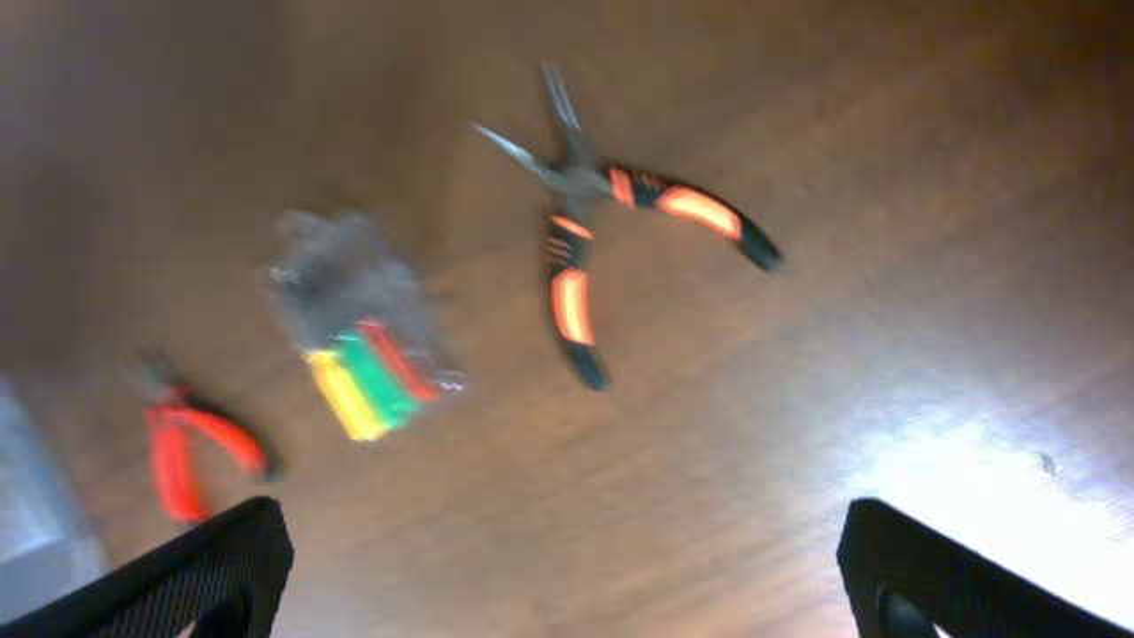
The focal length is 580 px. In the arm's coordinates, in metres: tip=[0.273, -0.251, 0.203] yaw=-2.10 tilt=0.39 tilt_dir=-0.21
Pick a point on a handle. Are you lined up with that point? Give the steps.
Handle: pixel (644, 188)
Where the gripper would land: (616, 360)
Gap right in the picture: about 0.014 m
Gap up in the picture: about 0.089 m
Picture right, in the arm's axes = (cos(yaw), sin(yaw)) = (cos(-2.10), sin(-2.10)) = (-0.505, -0.863)
Picture up, in the arm's axes = (-sin(yaw), cos(yaw)) = (0.863, -0.505)
Move = gap right * picture right + gap up * picture up = 0.014 * (-0.505, -0.863) + 0.089 * (0.863, -0.505) = (0.070, -0.057) m
Target = tip + move = (0.273, -0.251) + (0.070, -0.057) = (0.343, -0.308) m
Distance to move = sqrt(0.070^2 + (-0.057)^2) = 0.090 m
Lined up (within 0.02 m)? 0.090 >= 0.02, so no
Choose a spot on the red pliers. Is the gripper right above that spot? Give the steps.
Red pliers: pixel (174, 410)
Where the gripper would land: (616, 360)
Gap right in the picture: about -0.268 m
Gap up in the picture: about -0.037 m
Picture right, in the arm's axes = (cos(yaw), sin(yaw)) = (cos(-2.10), sin(-2.10)) = (-0.505, -0.863)
Picture up, in the arm's axes = (-sin(yaw), cos(yaw)) = (0.863, -0.505)
Move = gap right * picture right + gap up * picture up = -0.268 * (-0.505, -0.863) + (-0.037) * (0.863, -0.505) = (0.103, 0.250) m
Target = tip + move = (0.273, -0.251) + (0.103, 0.250) = (0.376, -0.001) m
Distance to move = sqrt(0.103^2 + 0.250^2) = 0.270 m
Lined up (within 0.02 m)? 0.270 >= 0.02, so no
